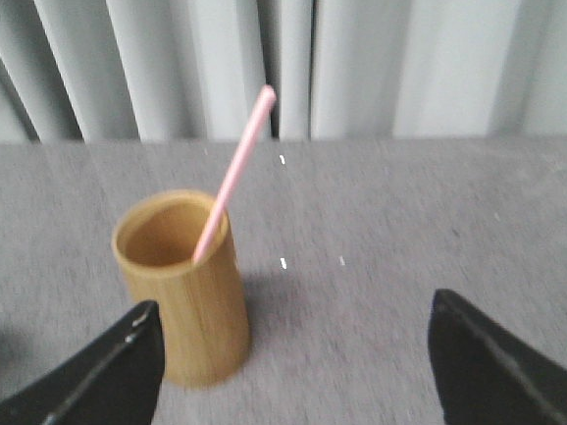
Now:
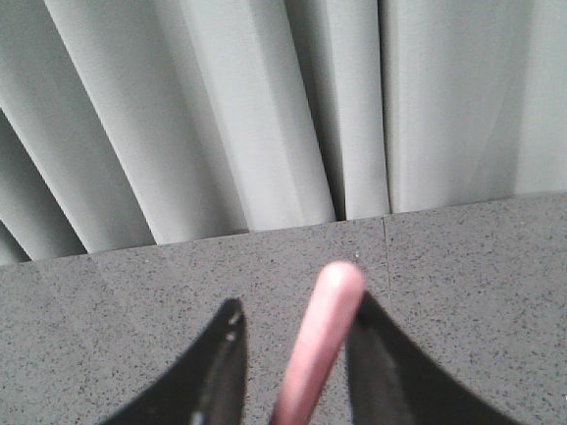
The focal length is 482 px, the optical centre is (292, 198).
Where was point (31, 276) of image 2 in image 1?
[42, 146]
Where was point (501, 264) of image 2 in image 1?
[369, 175]
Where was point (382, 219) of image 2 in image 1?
[303, 143]
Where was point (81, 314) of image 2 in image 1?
[86, 173]
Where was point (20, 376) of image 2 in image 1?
[44, 203]
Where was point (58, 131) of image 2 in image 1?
[81, 40]
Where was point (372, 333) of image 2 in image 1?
on the gripper
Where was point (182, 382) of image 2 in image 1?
on the gripper
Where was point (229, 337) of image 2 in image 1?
on the gripper
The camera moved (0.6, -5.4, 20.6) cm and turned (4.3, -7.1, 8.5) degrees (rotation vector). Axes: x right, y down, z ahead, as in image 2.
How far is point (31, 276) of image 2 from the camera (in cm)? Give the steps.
In image 1: (42, 146)
Lens distortion: small
Without the rotation = (42, 146) rotated by (-4.3, 7.1, -8.5) degrees = (112, 215)
Disparity in x = 112 - 31 = 81 px
Pixels from centre = 112 - 292 = -180 px
Depth = (focal length × move right - pixels from centre × move ahead) / disparity = (482 × 0.6 - (-180) × 20.6) / 81 = (289.2 - (-3708)) / 81 = 3997.2 / 81 = 49.3 cm
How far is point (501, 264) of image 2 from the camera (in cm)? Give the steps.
In image 1: (369, 175)
Lens distortion: small
Without the rotation = (369, 175) rotated by (-4.3, 7.1, -8.5) degrees = (430, 195)
Disparity in x = 430 - 501 = -71 px
Pixels from centre = 430 - 292 = 138 px
Depth = (focal length × move right - pixels from centre × move ahead) / disparity = (482 × 0.6 - 138 × 20.6) / (-71) = (289.2 - 2842.8) / (-71) = -2553.6 / (-71) = 36.0 cm
